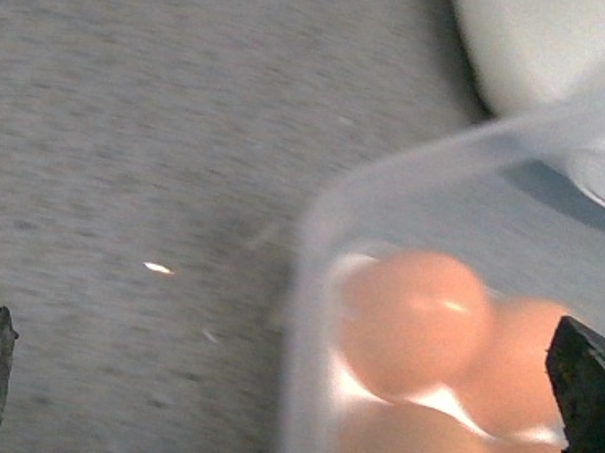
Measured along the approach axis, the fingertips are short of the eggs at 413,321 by 5.6 cm.
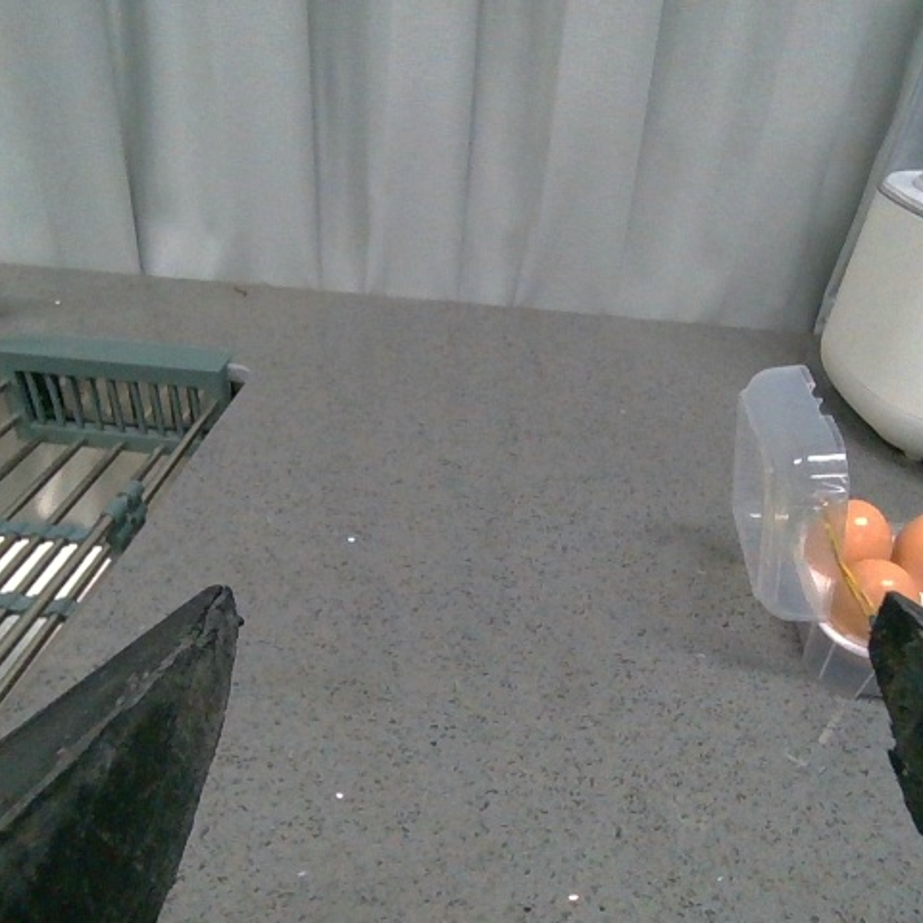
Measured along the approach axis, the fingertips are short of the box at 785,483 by 19.1 cm.
